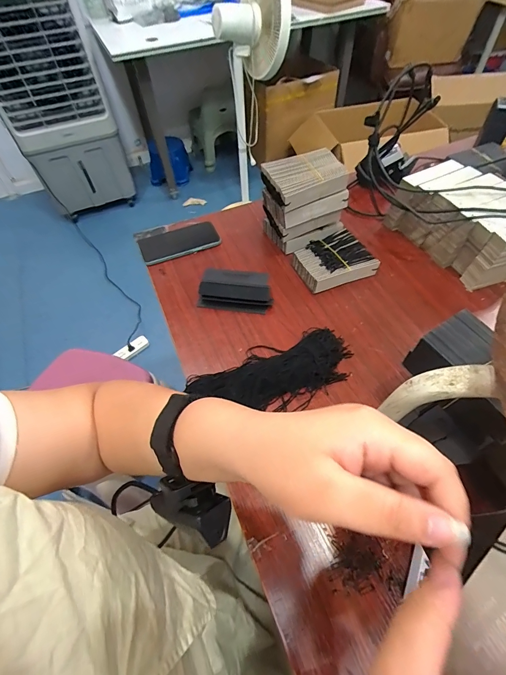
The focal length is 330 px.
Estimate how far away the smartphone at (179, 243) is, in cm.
67.4
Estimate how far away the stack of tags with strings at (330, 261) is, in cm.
62.3
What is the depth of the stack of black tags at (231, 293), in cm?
60.3
